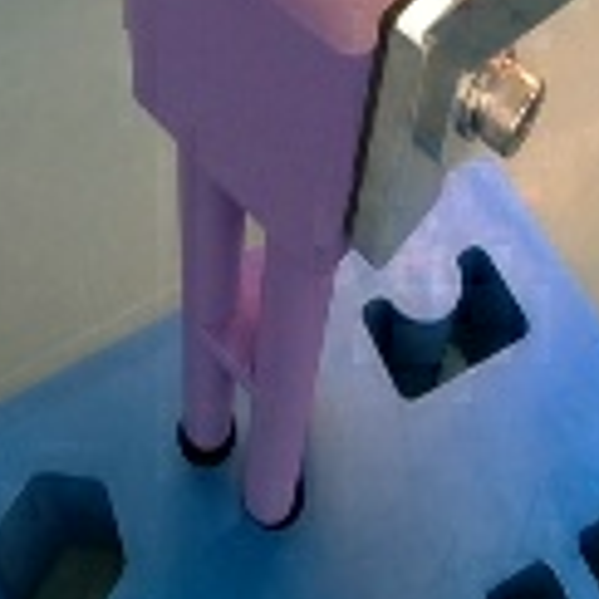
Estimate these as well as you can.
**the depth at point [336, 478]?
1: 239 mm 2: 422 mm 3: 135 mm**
1

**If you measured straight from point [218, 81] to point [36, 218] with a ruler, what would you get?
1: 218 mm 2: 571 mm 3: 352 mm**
1

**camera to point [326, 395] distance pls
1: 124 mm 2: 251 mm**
2

